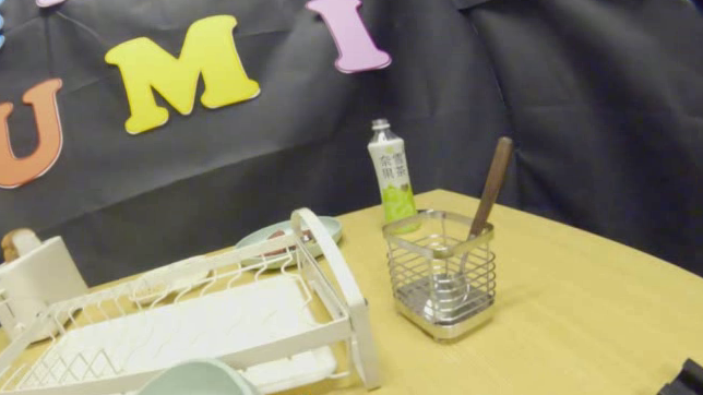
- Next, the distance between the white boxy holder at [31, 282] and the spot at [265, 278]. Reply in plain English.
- That's roughly 16.0 in.
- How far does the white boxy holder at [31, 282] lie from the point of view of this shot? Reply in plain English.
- 14.9 in, roughly.
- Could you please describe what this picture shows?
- The picture shows a light wooden table holding a white dish rack, a metal wire basket containing a wooden-handled utensil, a bottle with a green and white label and some dishes, in front of a black backdrop decorated with colorful letters.
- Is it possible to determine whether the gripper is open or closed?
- No, too little is visible.
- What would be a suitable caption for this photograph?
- Kitchen items on a wooden table
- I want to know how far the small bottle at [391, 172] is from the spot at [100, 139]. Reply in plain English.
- Close to 27.3 in.
